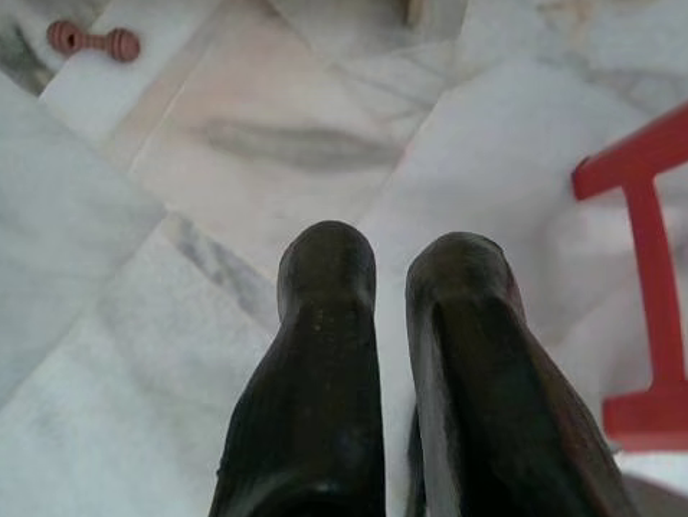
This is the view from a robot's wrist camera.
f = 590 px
[request] In this picture, how far from the camera is the spot at (455, 258)? Report lengths in m.
[reply] It's about 0.087 metres away.
[request] So how far away from us is the spot at (598, 225) in this picture? Report lengths in m.
[reply] I'd estimate 0.696 metres.
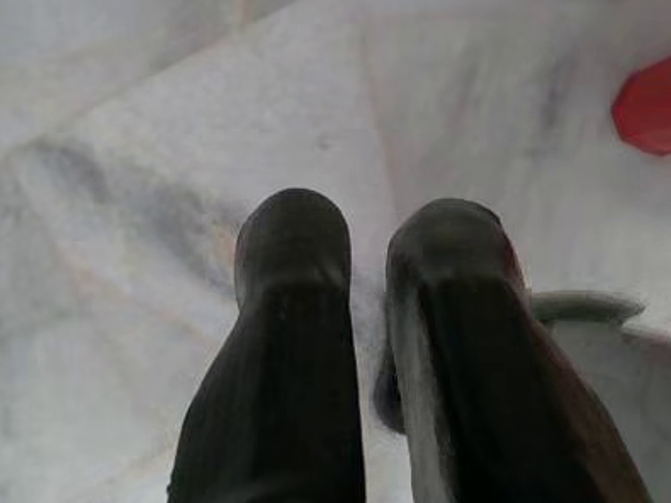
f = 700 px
[request] In this picture, how far from the camera is the spot at (605, 56)? Report lengths in m.
[reply] It's about 0.641 metres away.
[request] So how far away from us is the spot at (5, 393) in this picture? Report lengths in m.
[reply] I'd estimate 0.651 metres.
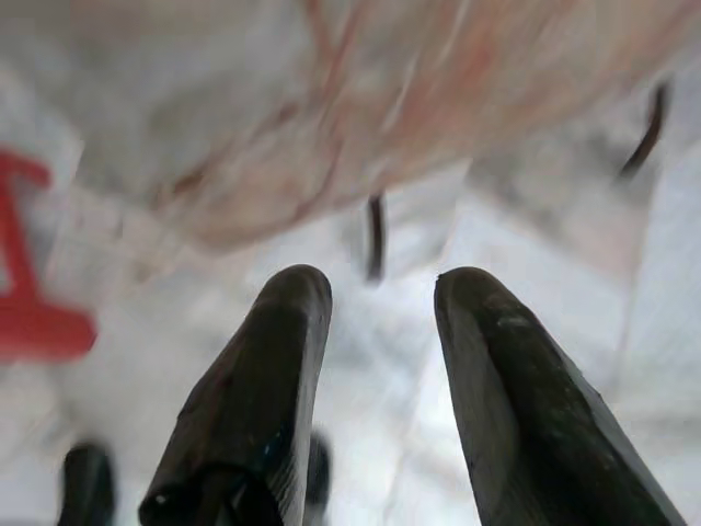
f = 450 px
[request] In this picture, how far from the camera is the spot at (294, 88)? Report lengths in m.
[reply] It's about 0.262 metres away.
[request] So how far away from us is the spot at (399, 298) in this picture? Report lengths in m.
[reply] I'd estimate 0.709 metres.
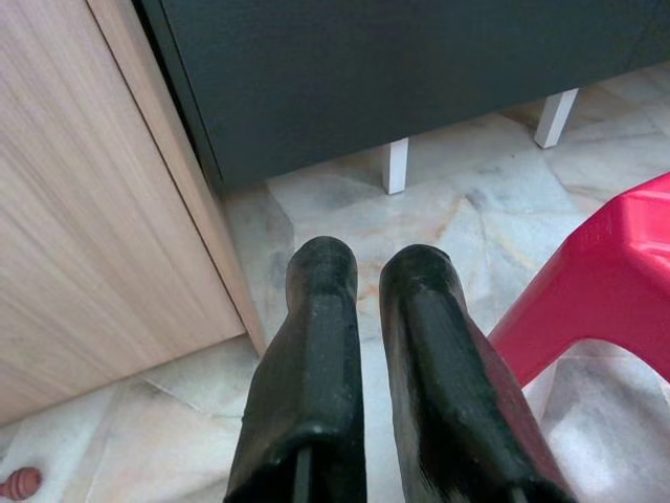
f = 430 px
[request] In this picture, how far from the camera is the spot at (58, 144)? Report lengths in m.
[reply] It's about 0.340 metres away.
[request] So how far away from us is the spot at (60, 392) in this picture? Report lengths in m.
[reply] I'd estimate 0.583 metres.
